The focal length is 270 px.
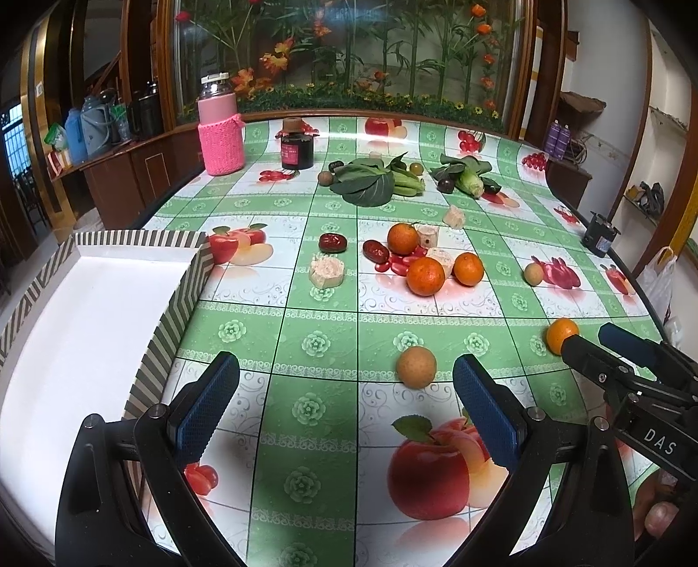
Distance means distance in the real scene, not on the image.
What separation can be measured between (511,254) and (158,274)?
0.397 m

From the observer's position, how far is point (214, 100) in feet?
1.053

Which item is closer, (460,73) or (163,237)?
(163,237)

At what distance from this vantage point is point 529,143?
116.9cm

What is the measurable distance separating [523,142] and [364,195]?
4.655ft

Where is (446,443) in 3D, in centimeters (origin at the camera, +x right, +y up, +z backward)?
(6.2, -9.7, -13.6)

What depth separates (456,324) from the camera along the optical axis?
208 millimetres

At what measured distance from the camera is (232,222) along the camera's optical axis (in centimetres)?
30.1

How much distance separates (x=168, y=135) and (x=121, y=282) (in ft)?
4.080

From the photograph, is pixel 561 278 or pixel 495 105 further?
pixel 495 105

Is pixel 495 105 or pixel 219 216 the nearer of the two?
pixel 219 216

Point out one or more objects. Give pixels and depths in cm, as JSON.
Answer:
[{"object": "dark jar", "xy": [297, 145], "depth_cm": 39.6}, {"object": "striped box", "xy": [192, 283], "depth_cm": 19.3}, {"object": "pink-sleeved bottle", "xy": [220, 126], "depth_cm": 35.0}, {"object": "brown round fruit", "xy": [415, 367], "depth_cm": 15.7}]

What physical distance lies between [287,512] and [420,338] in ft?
0.502

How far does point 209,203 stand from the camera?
0.337 metres

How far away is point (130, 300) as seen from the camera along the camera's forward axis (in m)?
0.195

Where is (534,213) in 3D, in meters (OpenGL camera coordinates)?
(0.341, 0.129, -0.387)

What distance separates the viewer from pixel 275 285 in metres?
0.230

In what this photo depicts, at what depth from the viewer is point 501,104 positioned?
101.5 cm
